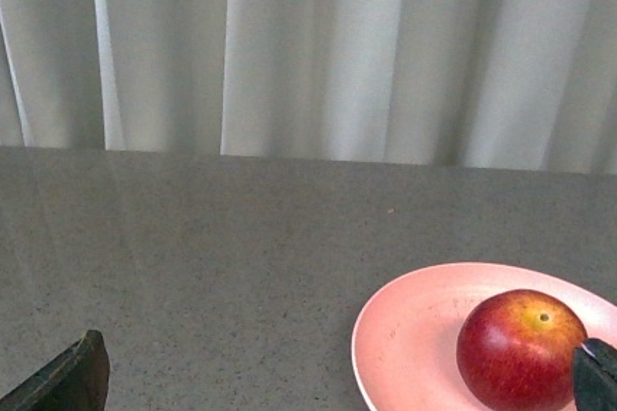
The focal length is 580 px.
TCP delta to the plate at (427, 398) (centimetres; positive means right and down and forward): [9, 23, 21]
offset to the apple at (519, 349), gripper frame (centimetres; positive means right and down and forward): [14, 17, 19]
